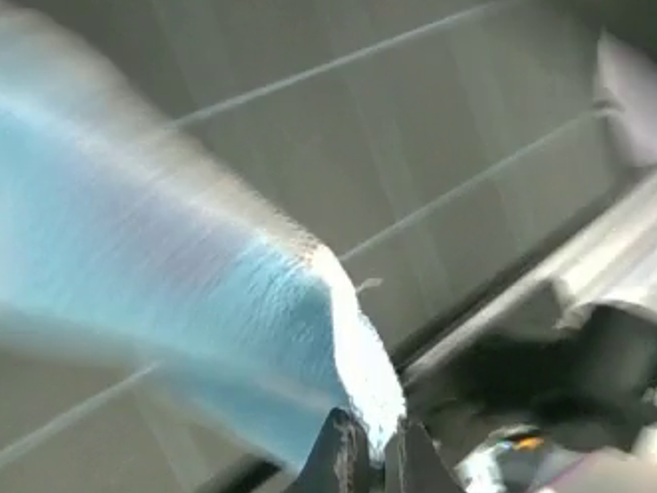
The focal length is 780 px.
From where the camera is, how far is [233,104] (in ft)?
1.46

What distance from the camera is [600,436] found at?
0.44 m

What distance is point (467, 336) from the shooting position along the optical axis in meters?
0.53

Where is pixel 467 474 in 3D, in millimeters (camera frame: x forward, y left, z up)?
(540, -100, -163)

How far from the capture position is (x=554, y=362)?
46.4 centimetres

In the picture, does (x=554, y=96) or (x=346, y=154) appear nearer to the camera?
(x=346, y=154)

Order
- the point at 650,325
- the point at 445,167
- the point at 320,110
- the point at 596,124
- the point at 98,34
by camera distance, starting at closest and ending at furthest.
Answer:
the point at 98,34
the point at 650,325
the point at 320,110
the point at 445,167
the point at 596,124

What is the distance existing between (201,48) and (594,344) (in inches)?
10.86

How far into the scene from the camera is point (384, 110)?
0.51 meters

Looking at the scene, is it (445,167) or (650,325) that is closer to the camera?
(650,325)

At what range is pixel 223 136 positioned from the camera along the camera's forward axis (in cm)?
43.9

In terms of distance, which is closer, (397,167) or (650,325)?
(650,325)

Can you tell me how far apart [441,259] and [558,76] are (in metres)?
0.20

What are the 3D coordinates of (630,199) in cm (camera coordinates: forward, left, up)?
(67.6, -26.6, 4.2)

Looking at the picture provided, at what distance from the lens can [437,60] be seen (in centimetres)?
53.9

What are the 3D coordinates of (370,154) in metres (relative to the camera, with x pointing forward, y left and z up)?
(0.501, -0.027, 0.057)

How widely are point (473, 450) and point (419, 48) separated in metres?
0.28

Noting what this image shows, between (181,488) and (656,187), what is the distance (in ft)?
1.67

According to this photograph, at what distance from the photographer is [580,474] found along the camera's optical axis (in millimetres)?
615

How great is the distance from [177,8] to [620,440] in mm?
341

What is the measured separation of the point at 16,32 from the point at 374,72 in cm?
21.2

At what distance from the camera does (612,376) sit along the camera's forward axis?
1.411 feet

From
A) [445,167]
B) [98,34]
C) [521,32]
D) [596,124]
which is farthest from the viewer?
[596,124]
